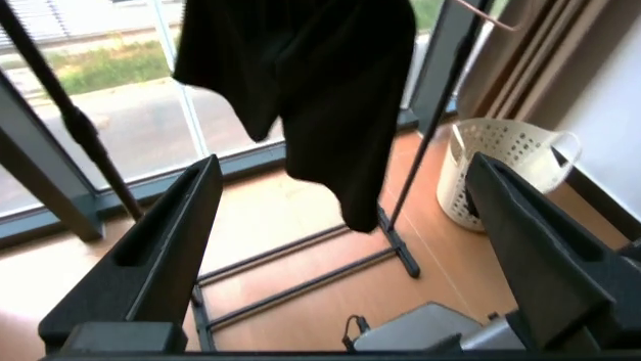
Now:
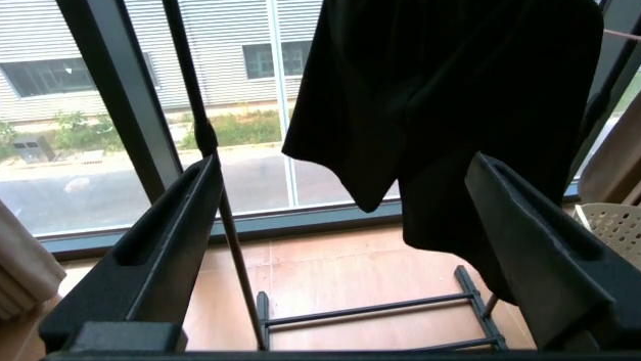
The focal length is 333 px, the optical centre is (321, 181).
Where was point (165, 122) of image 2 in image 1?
[0, 70]
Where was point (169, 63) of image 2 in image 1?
out of view
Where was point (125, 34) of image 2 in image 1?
out of view
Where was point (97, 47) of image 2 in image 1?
out of view
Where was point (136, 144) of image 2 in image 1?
out of view
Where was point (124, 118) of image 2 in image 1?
out of view
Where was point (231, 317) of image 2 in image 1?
hidden
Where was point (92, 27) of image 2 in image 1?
out of view
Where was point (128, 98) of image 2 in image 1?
out of view
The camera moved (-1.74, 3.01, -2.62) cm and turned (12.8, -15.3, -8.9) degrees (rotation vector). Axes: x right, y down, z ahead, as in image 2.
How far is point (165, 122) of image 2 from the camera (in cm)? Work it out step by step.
Same point in image 1: (0, 70)
Lens distortion: small
Without the rotation = (0, 70) rotated by (-12.8, 15.3, 8.9) degrees = (160, 129)
Disparity in y = 129 − 122 = 7 px, too small to triangulate
Depth ≈ 130.6 cm
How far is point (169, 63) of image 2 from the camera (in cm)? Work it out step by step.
Same point in image 1: out of view, so can't triangulate
Depth ≈ 117.2 cm
